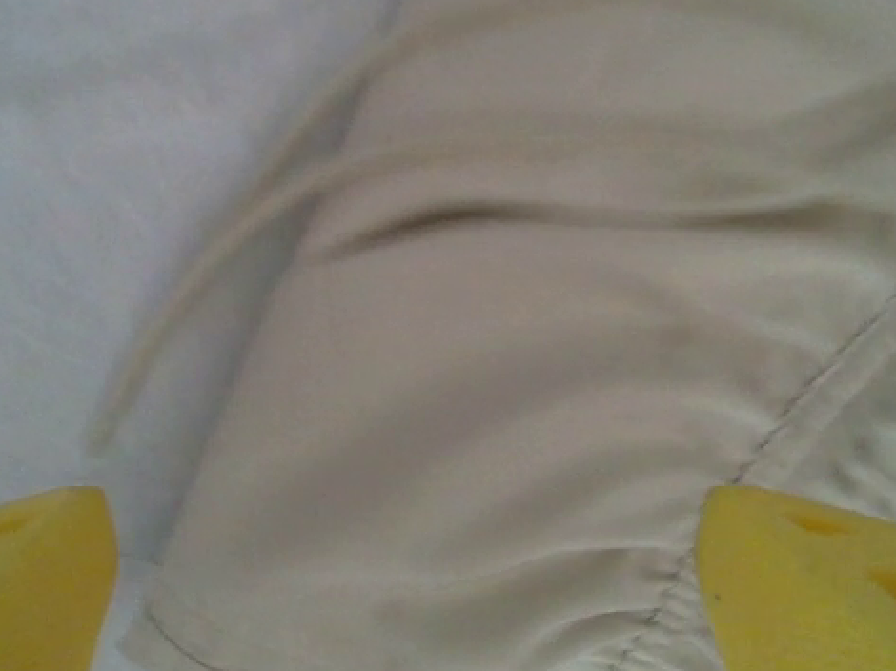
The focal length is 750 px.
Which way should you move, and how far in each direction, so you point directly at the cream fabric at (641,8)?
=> 6.6 cm to the right and 4.1 cm up.
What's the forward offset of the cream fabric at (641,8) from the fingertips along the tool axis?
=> 14.4 cm.
